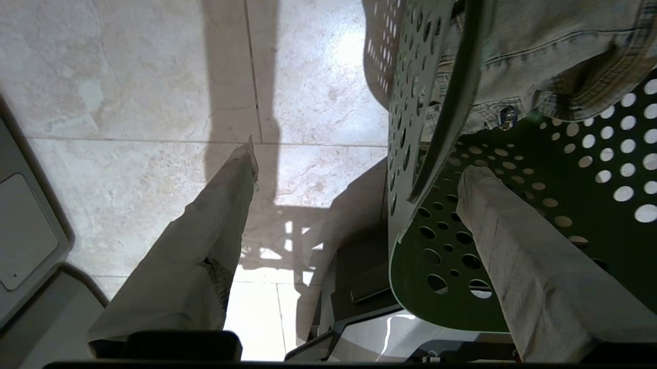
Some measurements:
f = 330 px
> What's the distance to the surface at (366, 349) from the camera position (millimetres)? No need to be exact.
428
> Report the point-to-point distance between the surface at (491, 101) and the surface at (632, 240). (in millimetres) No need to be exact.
197
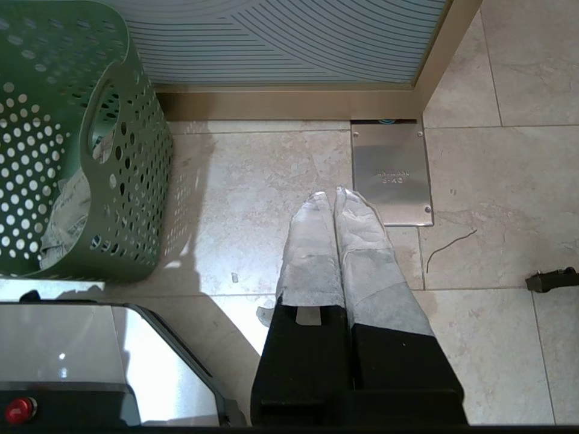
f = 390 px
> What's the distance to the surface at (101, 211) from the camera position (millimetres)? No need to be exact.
497
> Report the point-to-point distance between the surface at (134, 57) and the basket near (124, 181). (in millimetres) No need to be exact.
175
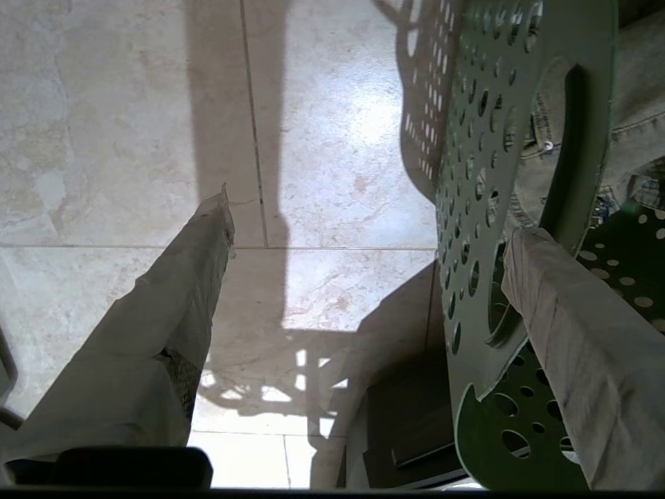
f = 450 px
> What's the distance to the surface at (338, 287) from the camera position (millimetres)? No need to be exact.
608
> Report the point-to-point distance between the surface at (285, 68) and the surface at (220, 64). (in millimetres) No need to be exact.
71
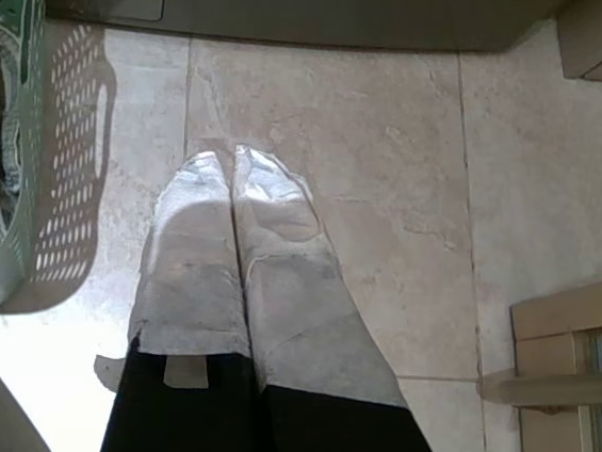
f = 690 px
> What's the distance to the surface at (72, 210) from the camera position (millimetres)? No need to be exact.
753
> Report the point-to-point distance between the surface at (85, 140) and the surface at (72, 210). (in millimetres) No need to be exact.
86
